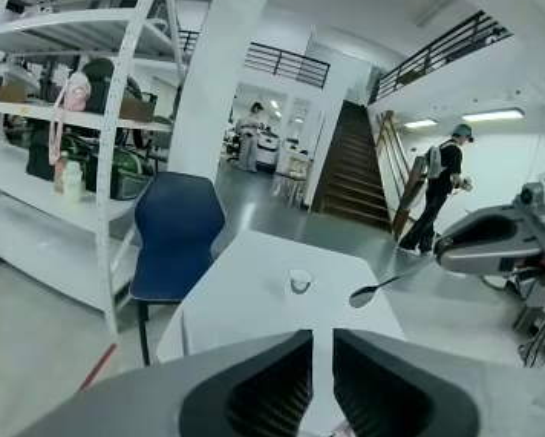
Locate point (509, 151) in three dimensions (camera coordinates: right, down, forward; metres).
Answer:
(3.398, -1.037, 2.206)

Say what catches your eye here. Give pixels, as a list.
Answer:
- spoon (363, 293)

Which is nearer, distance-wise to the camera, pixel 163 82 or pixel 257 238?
pixel 257 238

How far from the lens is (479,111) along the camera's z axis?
2.594 metres

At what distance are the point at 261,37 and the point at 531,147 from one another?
20.371 ft

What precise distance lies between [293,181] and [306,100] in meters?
2.957

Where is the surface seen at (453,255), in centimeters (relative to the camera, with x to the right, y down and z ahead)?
(18.4, 3.9, 18.9)

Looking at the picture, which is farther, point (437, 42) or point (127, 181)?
point (437, 42)

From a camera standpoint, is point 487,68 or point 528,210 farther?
point 487,68

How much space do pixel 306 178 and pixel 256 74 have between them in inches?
147.18

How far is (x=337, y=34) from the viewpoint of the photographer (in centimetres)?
485.5

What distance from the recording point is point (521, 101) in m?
1.835

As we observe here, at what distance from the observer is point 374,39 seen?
15.091 feet

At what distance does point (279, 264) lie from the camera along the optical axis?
0.889 metres

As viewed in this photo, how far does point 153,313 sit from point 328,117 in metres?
3.063

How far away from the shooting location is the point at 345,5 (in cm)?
427.1

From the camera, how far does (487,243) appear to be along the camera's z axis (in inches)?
6.75

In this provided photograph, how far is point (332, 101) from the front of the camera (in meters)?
3.047
